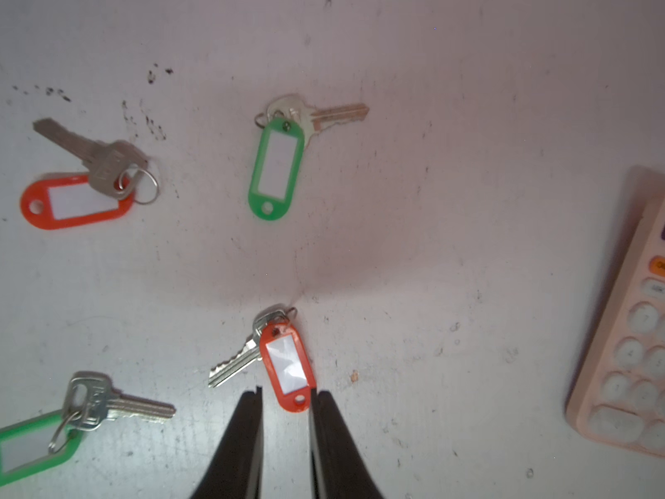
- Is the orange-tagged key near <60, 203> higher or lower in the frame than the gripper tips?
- The orange-tagged key near <60, 203> is higher in the frame.
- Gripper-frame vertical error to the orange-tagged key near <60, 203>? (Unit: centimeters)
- Move the gripper 4.6cm up.
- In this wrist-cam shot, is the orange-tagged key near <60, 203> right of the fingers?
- Nope
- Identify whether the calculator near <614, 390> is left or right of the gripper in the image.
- Right, judging by the image.
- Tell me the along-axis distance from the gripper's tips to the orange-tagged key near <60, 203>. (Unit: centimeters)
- 6.6cm more.
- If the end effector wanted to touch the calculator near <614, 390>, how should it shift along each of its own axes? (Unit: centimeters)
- Shift 18.5cm right, 5.2cm down and 4.9cm forward.
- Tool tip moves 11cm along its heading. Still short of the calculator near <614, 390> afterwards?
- Nope
